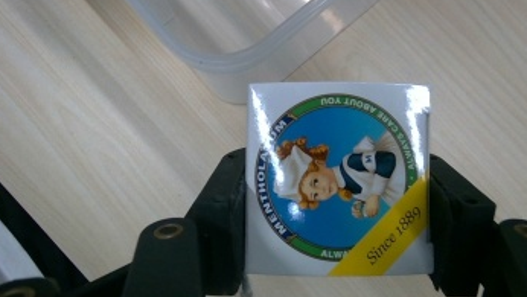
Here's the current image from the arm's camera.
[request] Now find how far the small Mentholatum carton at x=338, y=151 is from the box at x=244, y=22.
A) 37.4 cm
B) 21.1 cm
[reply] B
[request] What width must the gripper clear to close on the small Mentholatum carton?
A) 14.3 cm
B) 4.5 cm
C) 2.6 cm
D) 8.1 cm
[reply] B
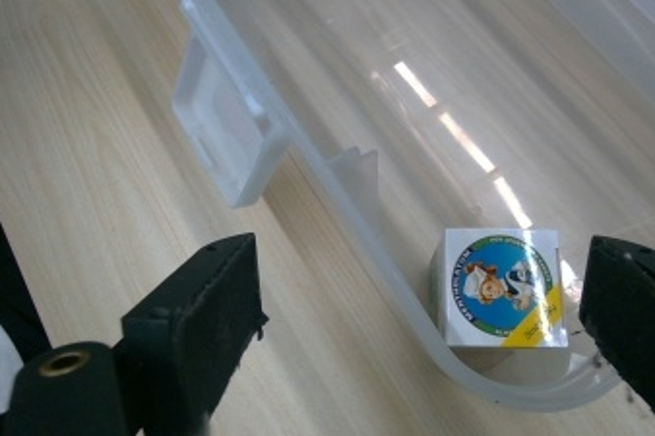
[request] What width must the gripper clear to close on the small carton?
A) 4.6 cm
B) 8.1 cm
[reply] A
